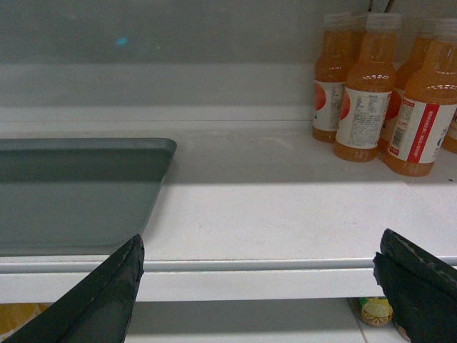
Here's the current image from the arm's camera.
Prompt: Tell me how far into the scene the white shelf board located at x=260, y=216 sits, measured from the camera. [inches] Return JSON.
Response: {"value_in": 12.8}

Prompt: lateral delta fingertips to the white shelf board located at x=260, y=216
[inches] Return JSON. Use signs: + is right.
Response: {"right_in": 0.8}

